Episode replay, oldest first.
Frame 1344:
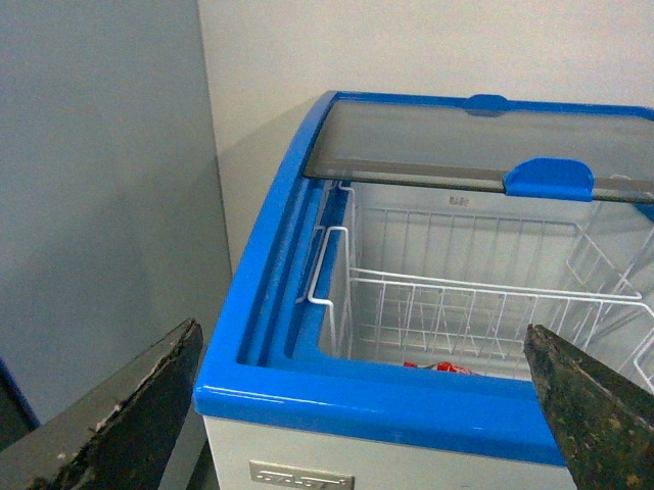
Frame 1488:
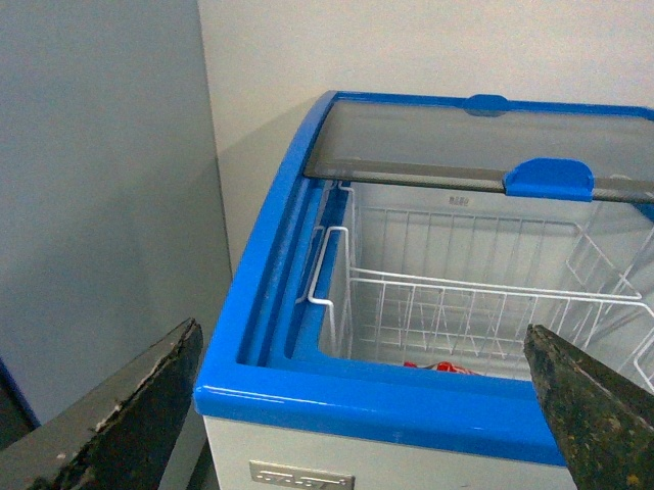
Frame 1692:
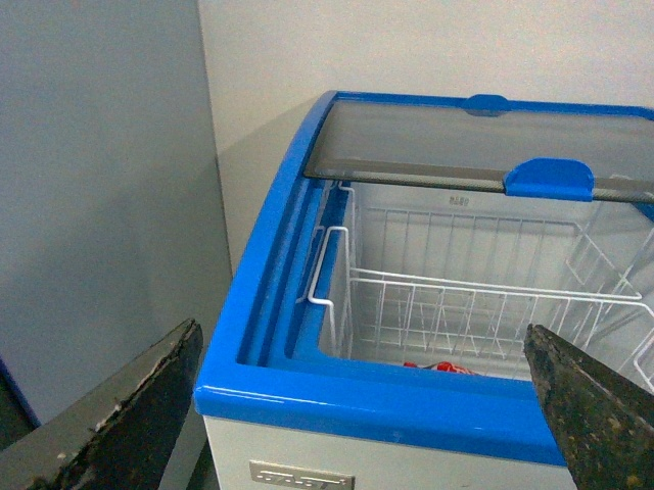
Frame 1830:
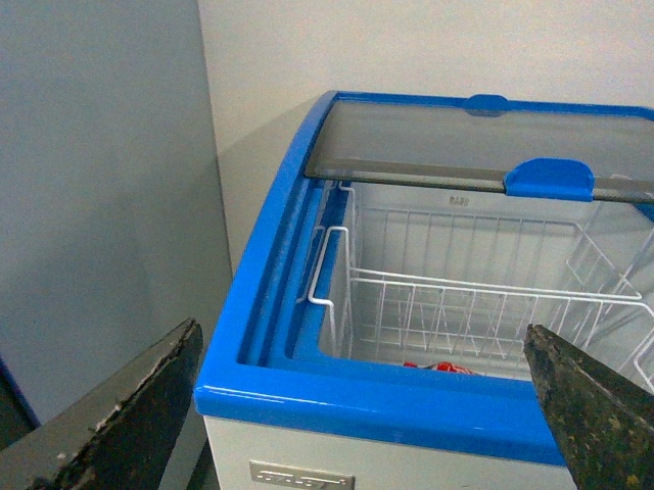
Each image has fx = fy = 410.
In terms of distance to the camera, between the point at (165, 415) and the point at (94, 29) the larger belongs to the point at (94, 29).
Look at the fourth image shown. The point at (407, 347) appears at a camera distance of 695 mm.
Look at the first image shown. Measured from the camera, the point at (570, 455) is 84 mm away.
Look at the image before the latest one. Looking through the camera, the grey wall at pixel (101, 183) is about 491 mm away.
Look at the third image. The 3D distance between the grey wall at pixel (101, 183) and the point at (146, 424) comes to 494 mm.
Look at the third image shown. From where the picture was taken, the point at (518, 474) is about 230 mm away.
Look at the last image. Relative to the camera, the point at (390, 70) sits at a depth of 687 mm.
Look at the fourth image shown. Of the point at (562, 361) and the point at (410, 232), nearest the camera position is the point at (562, 361).
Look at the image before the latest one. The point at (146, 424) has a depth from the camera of 75 mm.
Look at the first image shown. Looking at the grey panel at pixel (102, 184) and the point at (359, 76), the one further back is the point at (359, 76).
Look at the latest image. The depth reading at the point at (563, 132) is 559 mm.
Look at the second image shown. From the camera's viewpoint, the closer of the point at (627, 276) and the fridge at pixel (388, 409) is the fridge at pixel (388, 409).
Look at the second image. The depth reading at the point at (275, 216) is 338 mm.
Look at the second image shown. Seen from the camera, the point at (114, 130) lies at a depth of 506 mm.
